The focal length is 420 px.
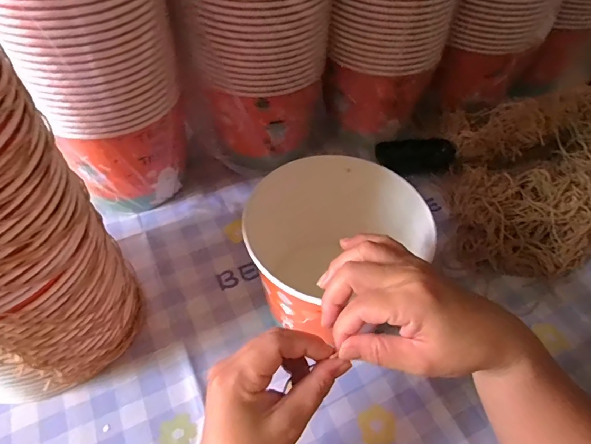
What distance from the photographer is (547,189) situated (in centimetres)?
51.6

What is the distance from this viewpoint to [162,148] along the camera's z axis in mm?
495

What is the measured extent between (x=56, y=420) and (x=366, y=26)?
511mm

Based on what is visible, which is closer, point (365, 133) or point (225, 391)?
point (225, 391)

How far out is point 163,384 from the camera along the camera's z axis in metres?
0.41

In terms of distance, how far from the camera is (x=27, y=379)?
1.182 feet

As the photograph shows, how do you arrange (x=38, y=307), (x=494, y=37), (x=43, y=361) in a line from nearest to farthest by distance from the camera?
(x=38, y=307)
(x=43, y=361)
(x=494, y=37)

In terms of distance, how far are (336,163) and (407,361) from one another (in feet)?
0.73

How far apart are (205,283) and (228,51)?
0.826ft

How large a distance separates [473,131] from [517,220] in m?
0.16

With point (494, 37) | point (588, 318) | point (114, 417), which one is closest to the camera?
point (114, 417)

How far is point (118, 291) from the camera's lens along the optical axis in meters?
0.41

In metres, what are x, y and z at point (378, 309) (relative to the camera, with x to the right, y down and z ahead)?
(0.054, 0.057, 0.272)

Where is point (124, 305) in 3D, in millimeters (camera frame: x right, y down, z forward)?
(-166, 81, 423)

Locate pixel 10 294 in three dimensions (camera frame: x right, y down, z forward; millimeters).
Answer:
(-189, 48, 295)

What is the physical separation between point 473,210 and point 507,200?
0.06m

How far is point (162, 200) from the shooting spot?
55.6 centimetres

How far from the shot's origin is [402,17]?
0.47 meters

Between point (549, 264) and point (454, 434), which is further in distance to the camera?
point (549, 264)

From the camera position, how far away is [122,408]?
0.40 m

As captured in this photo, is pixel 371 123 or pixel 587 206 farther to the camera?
pixel 371 123

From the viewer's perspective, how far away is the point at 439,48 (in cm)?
51.2

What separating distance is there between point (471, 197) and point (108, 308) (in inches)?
17.04
